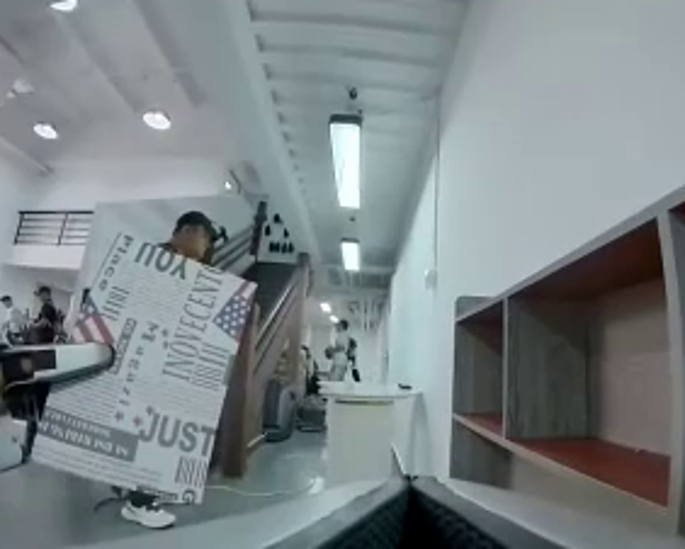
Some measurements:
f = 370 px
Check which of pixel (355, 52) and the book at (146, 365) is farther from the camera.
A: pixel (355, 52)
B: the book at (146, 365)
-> A: pixel (355, 52)
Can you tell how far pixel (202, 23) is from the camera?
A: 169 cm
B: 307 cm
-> A: 169 cm
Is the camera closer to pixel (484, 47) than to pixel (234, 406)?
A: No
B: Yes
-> B: Yes
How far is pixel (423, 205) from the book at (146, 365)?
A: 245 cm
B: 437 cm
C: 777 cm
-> A: 245 cm
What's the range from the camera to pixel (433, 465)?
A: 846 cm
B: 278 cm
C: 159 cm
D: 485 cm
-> C: 159 cm
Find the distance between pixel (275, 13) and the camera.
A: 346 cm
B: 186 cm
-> B: 186 cm
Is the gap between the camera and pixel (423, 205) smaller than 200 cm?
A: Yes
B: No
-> B: No
